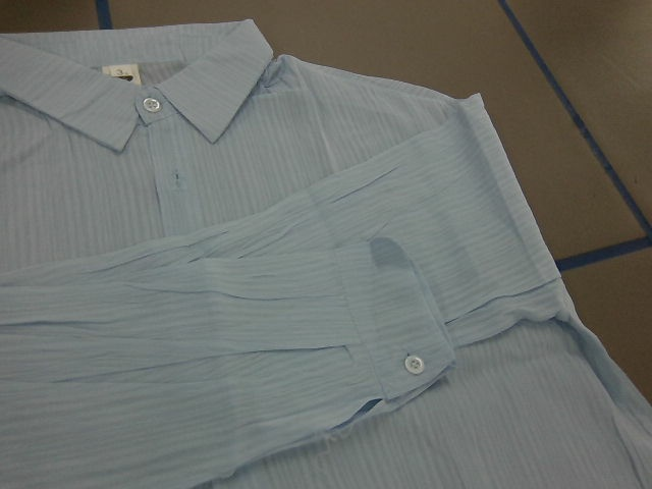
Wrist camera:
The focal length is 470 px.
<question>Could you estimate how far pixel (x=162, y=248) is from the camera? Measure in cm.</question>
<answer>30.7 cm</answer>
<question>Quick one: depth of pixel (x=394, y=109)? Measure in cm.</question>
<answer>40.8 cm</answer>
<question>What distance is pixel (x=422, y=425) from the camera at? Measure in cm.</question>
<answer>28.9 cm</answer>
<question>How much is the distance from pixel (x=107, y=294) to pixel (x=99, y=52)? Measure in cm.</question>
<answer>20.3 cm</answer>
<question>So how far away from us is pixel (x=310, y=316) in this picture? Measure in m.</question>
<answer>0.306 m</answer>
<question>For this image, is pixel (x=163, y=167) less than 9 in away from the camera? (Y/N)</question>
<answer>N</answer>
